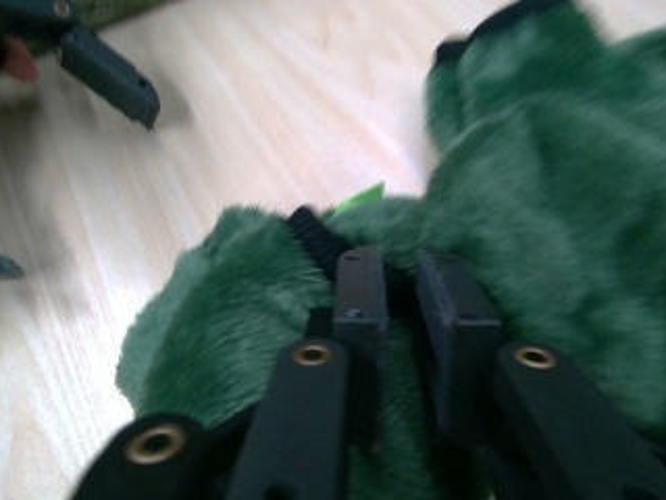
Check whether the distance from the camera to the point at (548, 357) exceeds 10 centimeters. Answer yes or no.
no
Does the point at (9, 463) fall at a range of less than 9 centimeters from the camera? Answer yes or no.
no
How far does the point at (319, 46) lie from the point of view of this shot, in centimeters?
21.7 centimeters
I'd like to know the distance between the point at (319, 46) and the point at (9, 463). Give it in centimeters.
20.2 centimeters
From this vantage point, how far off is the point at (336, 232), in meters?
0.107 meters
